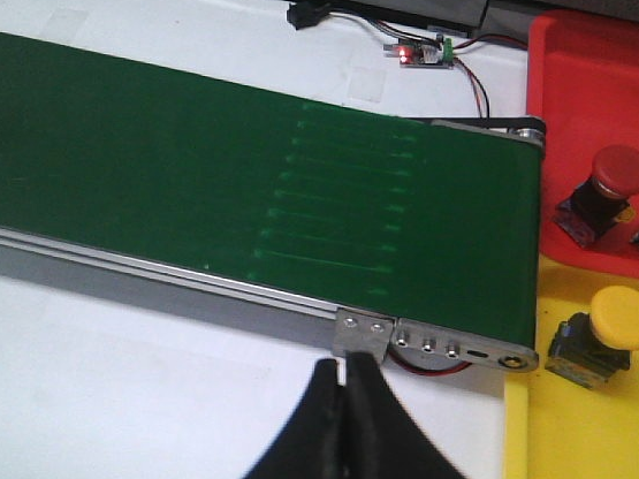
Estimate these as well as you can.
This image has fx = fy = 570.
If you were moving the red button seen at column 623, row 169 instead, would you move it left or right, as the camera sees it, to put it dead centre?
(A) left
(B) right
A

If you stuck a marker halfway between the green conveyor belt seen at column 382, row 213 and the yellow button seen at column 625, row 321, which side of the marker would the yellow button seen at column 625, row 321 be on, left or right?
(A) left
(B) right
B

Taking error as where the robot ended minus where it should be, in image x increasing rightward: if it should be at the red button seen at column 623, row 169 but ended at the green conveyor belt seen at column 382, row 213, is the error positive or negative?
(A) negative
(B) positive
A

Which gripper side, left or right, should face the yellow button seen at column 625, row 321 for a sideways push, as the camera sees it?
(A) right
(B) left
A

